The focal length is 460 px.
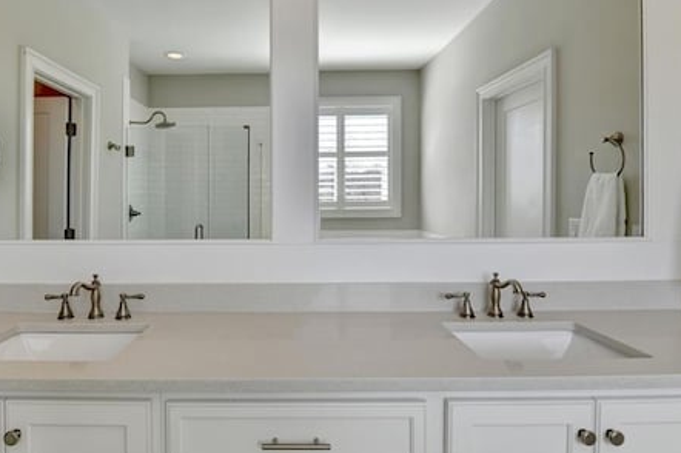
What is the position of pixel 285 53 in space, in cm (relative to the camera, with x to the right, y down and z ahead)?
(-19, -60, 153)

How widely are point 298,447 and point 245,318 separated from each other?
543 millimetres

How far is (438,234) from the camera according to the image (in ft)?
5.32

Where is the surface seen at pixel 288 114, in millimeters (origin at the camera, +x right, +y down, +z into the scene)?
(-182, -387, 1549)

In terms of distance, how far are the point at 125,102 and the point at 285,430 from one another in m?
1.22

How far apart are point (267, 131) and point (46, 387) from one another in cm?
98

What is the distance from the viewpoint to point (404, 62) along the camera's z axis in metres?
1.61

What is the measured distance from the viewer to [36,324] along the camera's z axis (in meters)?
1.37

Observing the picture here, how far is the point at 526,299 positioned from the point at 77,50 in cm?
176

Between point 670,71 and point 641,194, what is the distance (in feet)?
1.43

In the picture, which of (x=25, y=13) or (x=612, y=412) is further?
(x=25, y=13)

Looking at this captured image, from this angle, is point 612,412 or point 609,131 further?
point 609,131

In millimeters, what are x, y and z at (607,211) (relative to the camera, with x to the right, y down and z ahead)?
(918, -56, 1669)

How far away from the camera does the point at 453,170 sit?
1.65 m

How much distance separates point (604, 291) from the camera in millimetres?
1644

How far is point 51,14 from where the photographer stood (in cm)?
151

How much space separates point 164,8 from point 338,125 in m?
0.76

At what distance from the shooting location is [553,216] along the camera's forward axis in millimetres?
1663

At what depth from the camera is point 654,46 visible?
5.41ft

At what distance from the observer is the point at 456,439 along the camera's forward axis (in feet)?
3.43
